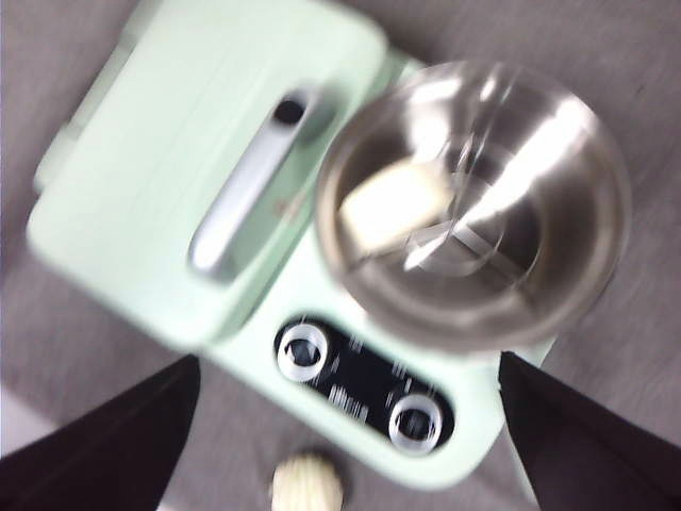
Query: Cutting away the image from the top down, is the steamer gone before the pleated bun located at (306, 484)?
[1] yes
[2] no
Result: 1
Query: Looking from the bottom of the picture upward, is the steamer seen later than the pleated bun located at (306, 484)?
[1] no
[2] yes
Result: 2
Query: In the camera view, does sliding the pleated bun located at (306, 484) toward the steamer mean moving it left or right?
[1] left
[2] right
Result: 2
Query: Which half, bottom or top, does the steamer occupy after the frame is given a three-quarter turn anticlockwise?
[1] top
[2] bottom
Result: 2
